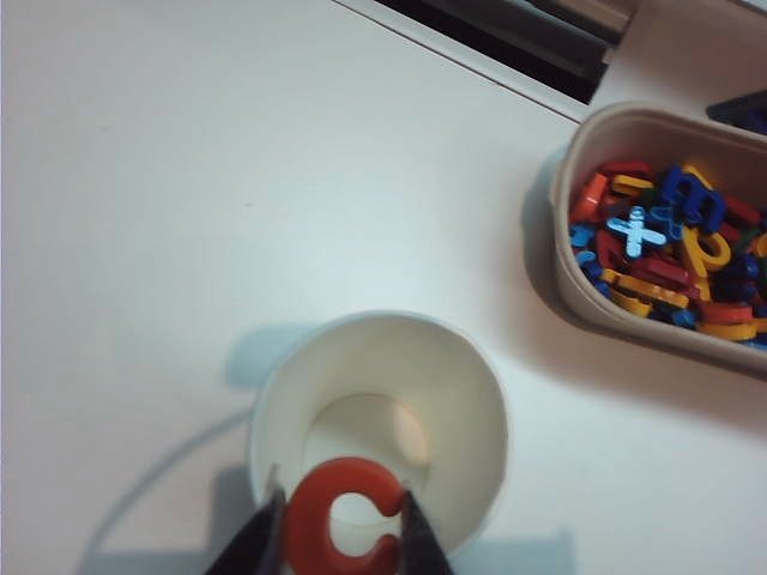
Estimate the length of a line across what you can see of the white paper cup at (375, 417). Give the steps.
Physical span ≈ 6.9 cm
Opposite edges: (265, 387), (506, 454)
Apparent span = sqrt((506 - 265)^2 + (454 - 387)^2) = 250 px
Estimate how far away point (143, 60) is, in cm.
29.2
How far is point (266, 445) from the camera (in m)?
0.157
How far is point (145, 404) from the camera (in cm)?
22.8
